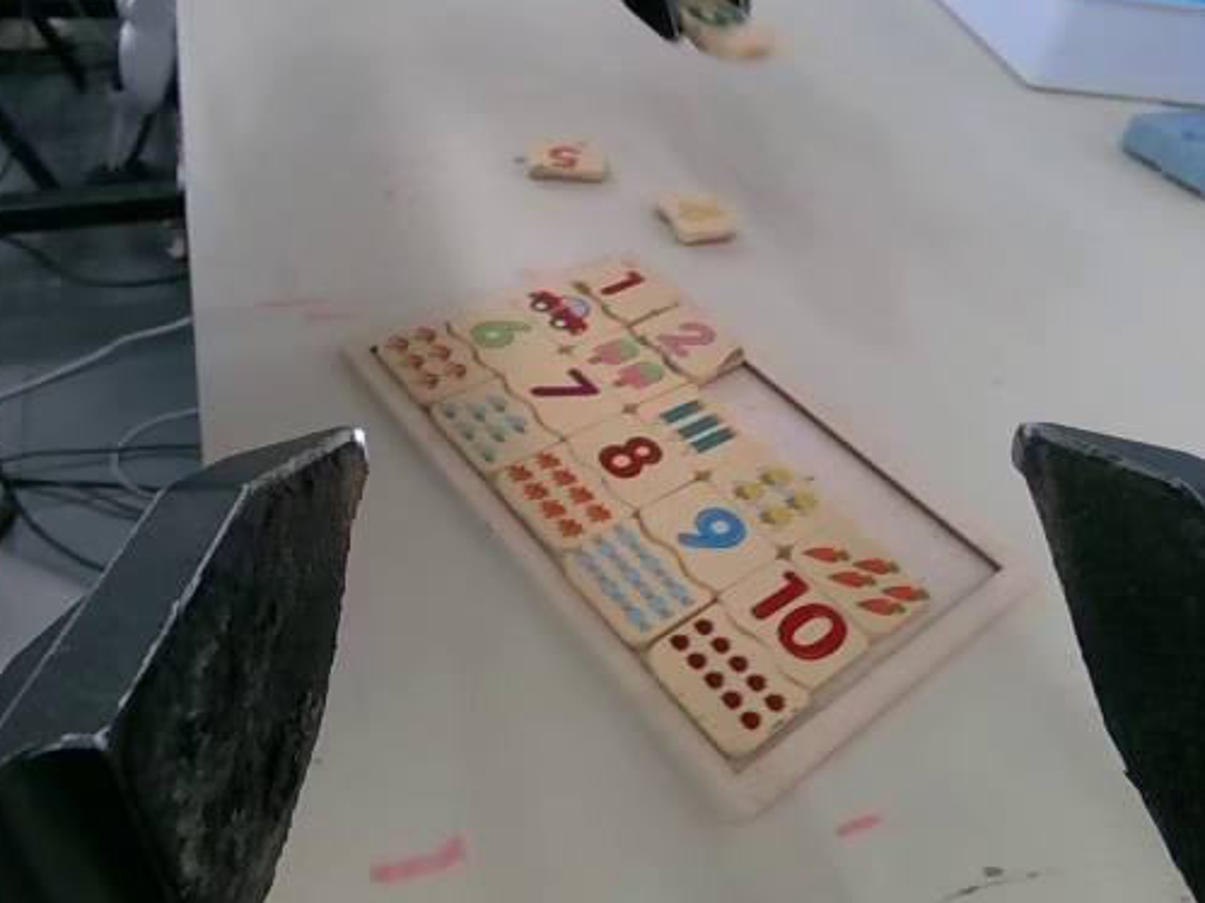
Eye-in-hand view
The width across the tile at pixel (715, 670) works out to 3.6 cm.
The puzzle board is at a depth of 26.6 cm.
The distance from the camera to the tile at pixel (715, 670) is 24.2 cm.
